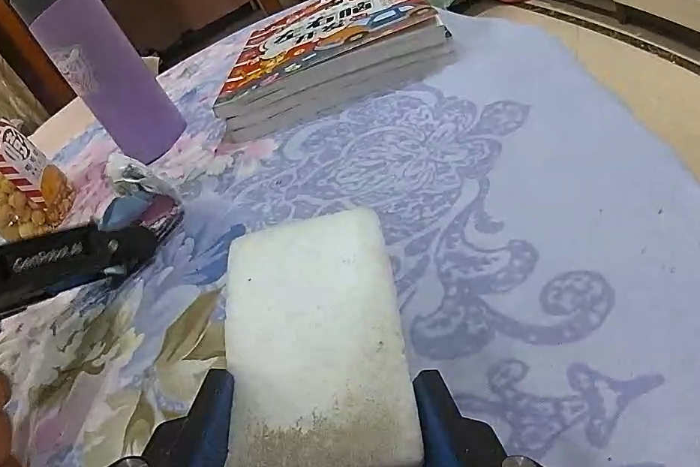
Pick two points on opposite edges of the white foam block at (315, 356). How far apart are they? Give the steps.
True size ≈ 4.5 cm
Endpoints: (230, 372), (404, 341)
Size in the image = sqrt((404 - 230)^2 + (372 - 341)^2) = 177 px
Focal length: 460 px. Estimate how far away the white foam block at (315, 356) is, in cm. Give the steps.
Distance = focal length * true size / size in the image = 460 * 4.5 / 177 = 11.7 cm
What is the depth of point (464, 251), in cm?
14.9
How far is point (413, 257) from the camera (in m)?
0.159
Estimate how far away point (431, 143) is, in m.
0.208
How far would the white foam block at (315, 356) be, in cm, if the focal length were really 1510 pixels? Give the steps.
Distance = focal length * true size / size in the image = 1510 * 4.5 / 177 = 38.4 cm
